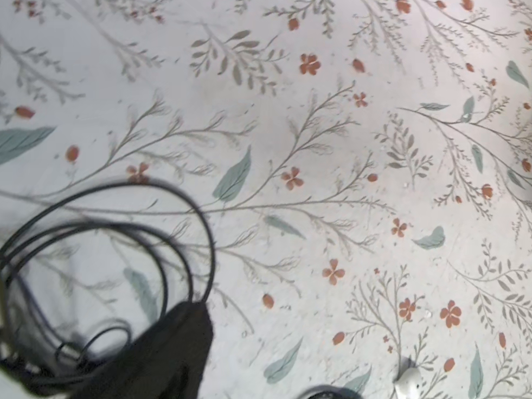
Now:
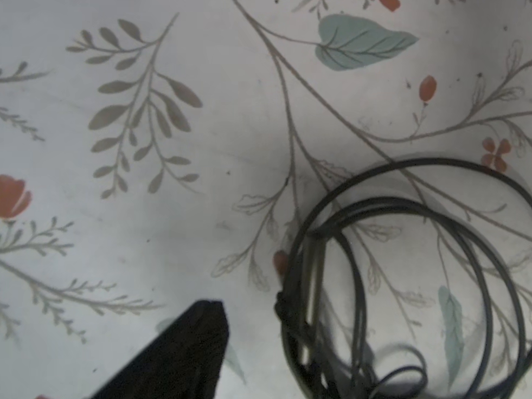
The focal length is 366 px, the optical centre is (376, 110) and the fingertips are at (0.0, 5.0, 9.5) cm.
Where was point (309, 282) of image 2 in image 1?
[2, 310]
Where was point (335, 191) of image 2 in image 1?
[10, 240]
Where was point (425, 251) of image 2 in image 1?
[103, 251]
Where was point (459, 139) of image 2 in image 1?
[107, 174]
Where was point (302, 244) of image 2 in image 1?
out of view
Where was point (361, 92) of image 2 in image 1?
[18, 173]
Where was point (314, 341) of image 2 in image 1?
[17, 343]
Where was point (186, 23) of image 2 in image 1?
out of view
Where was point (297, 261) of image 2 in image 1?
out of view
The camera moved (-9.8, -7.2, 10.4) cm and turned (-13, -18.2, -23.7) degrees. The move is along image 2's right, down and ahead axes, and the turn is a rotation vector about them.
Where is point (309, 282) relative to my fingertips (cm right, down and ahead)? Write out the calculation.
Match in image 1: (2, 310)
Lens distortion: small
With the camera's turn undone = (2, 310) rotated by (13, 18.2, 23.7) degrees = (175, 83)
Parallax in y = 83 − 282 = -199 px
Pixels from centre = 83 − 110 = -27 px
Depth = (focal length × move down − pixels from centre × move ahead) / parallax = (366 × (-7.2) − (-27) × 10.4) / (-199) = (-2635.2 − (-280.8)) / (-199) = -2354.4 / (-199) = 11.8 cm
Right of the camera ≈ -2.2 cm
Down from the camera ≈ 5.2 cm
Offset = (right, down, depth) − fingertips = (-2.2, 5.2, 11.8) − (0.0, 5.0, 9.5) = (-2.2, 0.2, 2.3) cm
Is that point where the fingertips would close? no
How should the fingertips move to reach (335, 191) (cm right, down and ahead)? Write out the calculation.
Match in image 1: (10, 240)
Lens distortion: small
With the camera's turn undone = (10, 240) rotated by (13, 18.2, 23.7) degrees = (191, 35)
Parallax in y = 35 − 191 = -156 px
Pixels from centre = 35 − 110 = -75 px
Depth = (focal length × move down − pixels from centre × move ahead) / parallax = (366 × (-7.2) − (-75) × 10.4) / (-156) = (-2635.2 − (-780)) / (-156) = -1855.2 / (-156) = 11.9 cm
Right of the camera = (x − centre x) × depth / focal length = (335 − 376) × 11.9 / 366 = -1.3 cm
Down from the camera = (y − centre y) × depth / focal length = (191 − 110) × 11.9 / 366 = 2.6 cm
Offset = (right, down, depth) − fingertips = (-1.3, 2.6, 11.9) − (0.0, 5.0, 9.5) = (-1.3, -2.4, 2.4) cm
Is that point where the fingertips would close? no
